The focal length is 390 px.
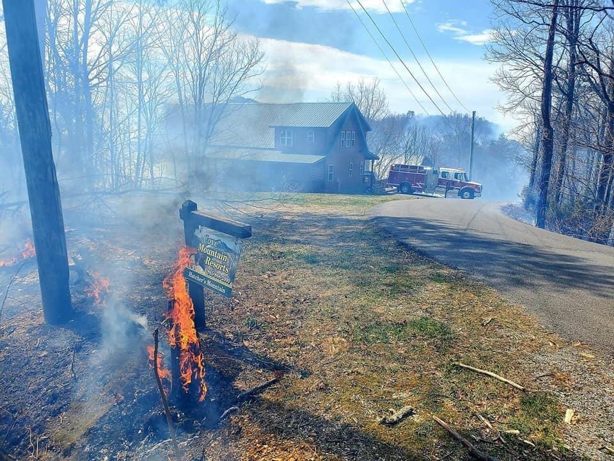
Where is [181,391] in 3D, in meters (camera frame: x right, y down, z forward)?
(-1.13, 1.45, 3.51)

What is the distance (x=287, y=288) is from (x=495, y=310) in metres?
3.20

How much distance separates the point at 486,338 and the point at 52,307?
5452 millimetres

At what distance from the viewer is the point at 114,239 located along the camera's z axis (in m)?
9.08

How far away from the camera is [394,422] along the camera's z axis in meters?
3.25

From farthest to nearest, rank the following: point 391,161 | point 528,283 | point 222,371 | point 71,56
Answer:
point 391,161 > point 71,56 > point 528,283 > point 222,371

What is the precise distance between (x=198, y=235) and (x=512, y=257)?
7524 millimetres

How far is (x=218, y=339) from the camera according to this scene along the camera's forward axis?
4727 mm

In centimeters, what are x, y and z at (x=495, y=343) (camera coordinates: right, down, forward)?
(226, 135, 467)

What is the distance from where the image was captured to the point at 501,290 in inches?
257

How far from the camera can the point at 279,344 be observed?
467cm

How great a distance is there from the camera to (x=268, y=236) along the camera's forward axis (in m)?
10.4

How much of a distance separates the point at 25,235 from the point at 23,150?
4.39 m

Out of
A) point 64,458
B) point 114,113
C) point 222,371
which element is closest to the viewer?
point 64,458

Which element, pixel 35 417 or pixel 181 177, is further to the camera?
pixel 181 177

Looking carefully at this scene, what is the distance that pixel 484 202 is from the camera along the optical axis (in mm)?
27172

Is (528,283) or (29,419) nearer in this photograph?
(29,419)

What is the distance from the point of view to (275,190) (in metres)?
25.9

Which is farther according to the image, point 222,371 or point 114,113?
point 114,113

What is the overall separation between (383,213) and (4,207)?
12227mm

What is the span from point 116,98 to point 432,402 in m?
14.1

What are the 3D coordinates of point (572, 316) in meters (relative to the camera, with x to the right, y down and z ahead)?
(3.73, 1.21, 5.49)

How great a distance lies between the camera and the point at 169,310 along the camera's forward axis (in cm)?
362
